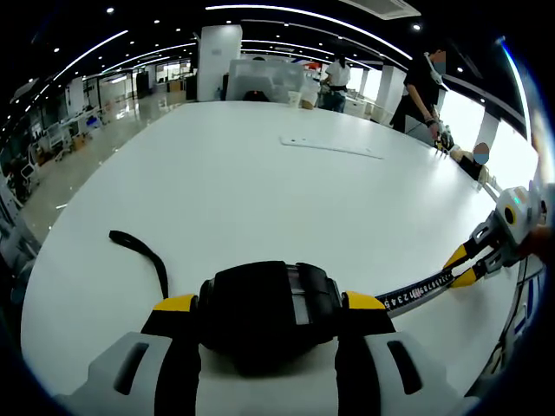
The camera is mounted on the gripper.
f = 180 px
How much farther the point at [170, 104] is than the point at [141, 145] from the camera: 335 cm.
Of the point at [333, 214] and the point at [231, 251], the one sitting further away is the point at [333, 214].
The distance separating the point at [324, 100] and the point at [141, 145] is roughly 278 cm.
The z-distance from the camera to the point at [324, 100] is 240 cm.
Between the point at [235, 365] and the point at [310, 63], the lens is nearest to the point at [235, 365].
